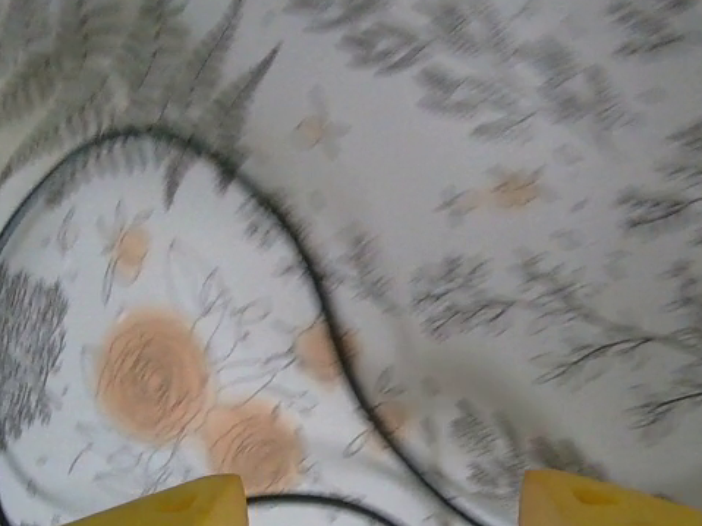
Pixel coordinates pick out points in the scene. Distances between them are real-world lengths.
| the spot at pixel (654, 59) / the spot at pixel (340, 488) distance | 0.147 meters |
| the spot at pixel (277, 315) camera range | 0.172 meters |
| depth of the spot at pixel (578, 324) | 0.150 meters |
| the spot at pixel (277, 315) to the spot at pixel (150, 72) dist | 0.093 meters |
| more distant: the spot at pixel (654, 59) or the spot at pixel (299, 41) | The spot at pixel (299, 41) |
